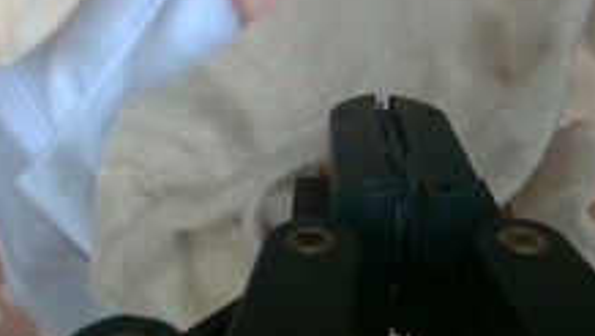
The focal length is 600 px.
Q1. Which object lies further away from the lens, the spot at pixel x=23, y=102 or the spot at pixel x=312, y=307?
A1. The spot at pixel x=23, y=102 is more distant.

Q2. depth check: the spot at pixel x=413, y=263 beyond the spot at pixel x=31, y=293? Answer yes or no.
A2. No.

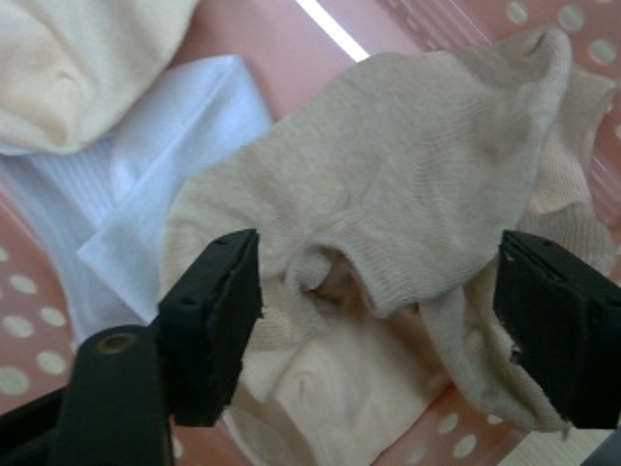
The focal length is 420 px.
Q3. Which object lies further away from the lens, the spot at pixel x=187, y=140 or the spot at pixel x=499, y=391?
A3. The spot at pixel x=187, y=140 is more distant.

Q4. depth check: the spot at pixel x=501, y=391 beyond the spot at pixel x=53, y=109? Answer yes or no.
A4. No.

